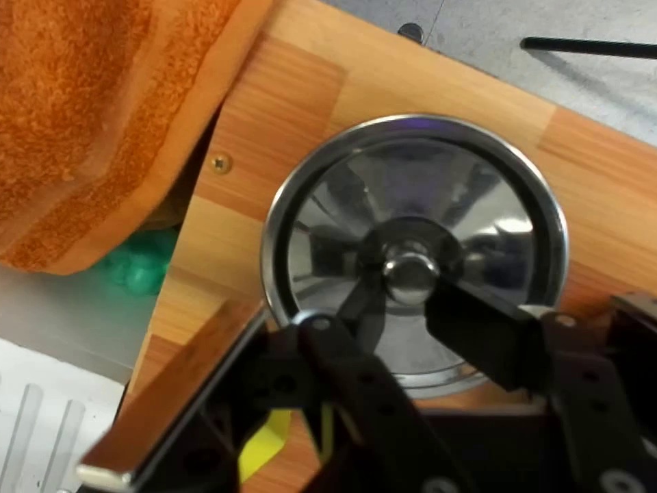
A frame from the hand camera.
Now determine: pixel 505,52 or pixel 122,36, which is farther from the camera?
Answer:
pixel 505,52
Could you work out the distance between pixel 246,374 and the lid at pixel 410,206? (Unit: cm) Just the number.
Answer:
10
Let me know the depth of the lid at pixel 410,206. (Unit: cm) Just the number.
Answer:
18
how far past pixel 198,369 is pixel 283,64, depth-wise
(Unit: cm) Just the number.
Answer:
7
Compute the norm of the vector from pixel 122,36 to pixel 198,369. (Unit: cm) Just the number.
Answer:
13
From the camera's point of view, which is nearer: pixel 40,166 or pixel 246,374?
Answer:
pixel 246,374
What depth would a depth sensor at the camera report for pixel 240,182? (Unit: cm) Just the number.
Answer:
18
